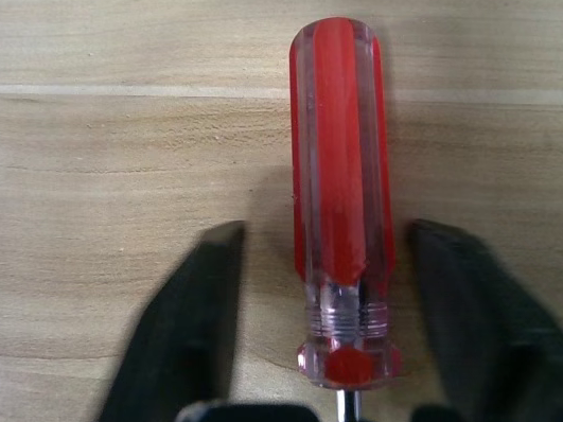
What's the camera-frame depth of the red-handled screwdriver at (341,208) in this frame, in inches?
3.7 in.

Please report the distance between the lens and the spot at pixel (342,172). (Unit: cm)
9.4 cm.

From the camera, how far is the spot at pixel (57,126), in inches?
5.1 in.

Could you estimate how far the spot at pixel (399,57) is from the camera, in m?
0.116 m.

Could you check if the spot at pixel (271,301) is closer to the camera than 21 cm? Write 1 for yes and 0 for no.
1

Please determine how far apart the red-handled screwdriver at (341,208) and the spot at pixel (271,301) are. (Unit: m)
0.034 m.

